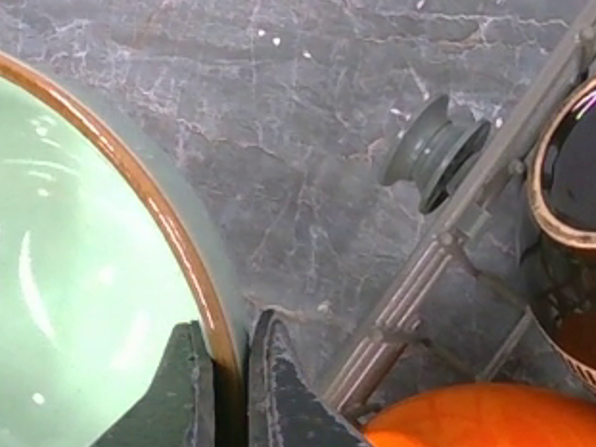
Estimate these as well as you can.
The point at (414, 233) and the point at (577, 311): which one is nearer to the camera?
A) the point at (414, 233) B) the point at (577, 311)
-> B
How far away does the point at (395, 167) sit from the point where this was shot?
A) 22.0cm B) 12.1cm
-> A
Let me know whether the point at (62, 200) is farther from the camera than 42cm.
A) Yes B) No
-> B
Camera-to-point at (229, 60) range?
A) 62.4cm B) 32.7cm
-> B
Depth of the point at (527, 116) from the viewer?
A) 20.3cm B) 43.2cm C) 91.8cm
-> A
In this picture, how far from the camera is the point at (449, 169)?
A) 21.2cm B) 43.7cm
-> A
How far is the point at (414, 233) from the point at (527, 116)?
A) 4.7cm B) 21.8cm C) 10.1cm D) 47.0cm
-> C
